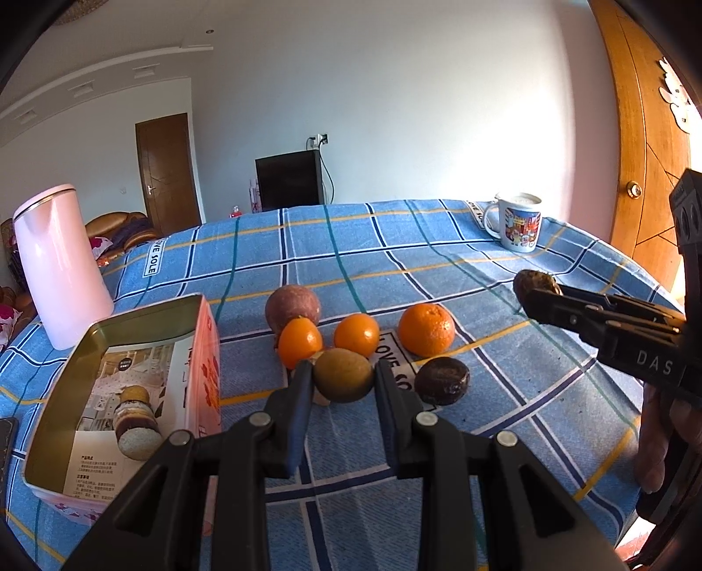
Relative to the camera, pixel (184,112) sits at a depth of 287cm.
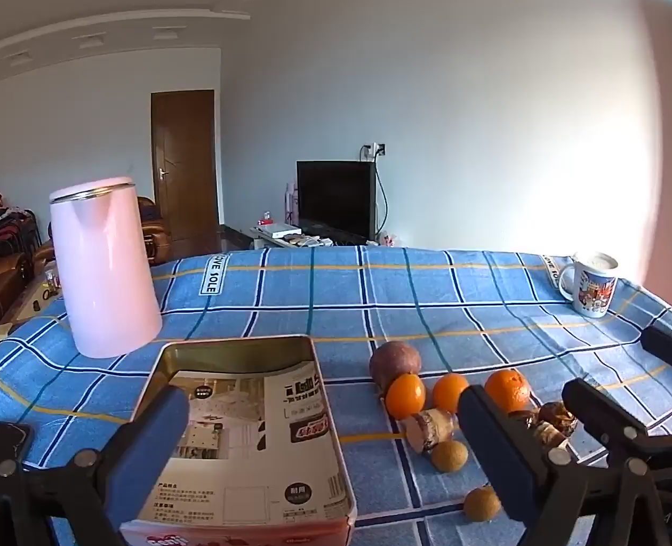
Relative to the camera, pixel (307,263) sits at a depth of 52cm.
